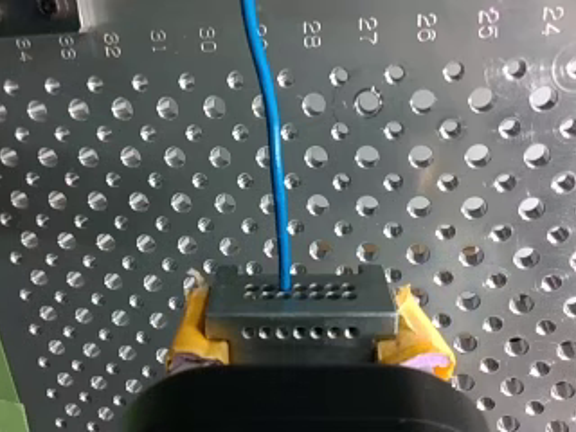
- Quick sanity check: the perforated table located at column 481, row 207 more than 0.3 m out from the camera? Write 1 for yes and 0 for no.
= 0
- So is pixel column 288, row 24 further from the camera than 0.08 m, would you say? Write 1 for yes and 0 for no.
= 1
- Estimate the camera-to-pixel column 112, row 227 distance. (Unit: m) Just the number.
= 0.247
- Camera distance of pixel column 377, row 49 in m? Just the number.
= 0.195
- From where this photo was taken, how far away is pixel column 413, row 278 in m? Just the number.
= 0.222
